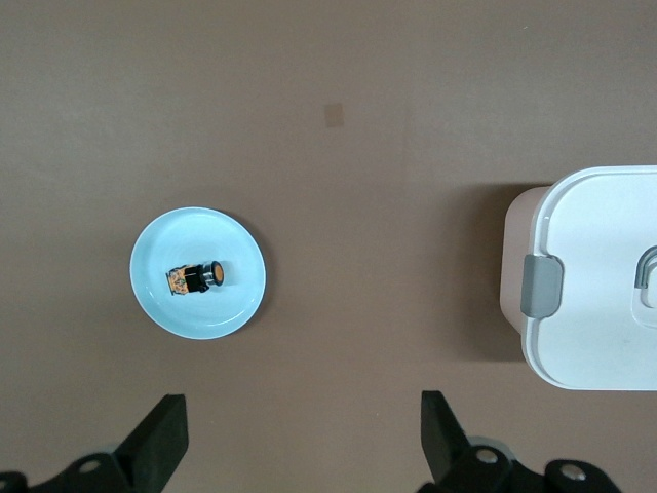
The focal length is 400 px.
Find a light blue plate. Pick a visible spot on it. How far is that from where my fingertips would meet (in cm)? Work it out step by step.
Where the fingertips would meet: pixel (306, 401), depth ~ 16.4 cm
Light blue plate: pixel (190, 235), depth ~ 54.9 cm
Forward = object depth - fingertip depth = 54.9 - 16.4 = 38.5 cm
Right of the fingertips ~ -18.5 cm
Down from the fingertips ~ -8.3 cm
Straight-line distance = sqrt(forward**2 + right**2 + down**2) = sqrt(38.5**2 + (-18.5)**2 + (-8.3)**2) = 43.5 cm
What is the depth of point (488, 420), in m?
0.595
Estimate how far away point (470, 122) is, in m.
0.519
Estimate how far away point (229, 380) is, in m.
0.587
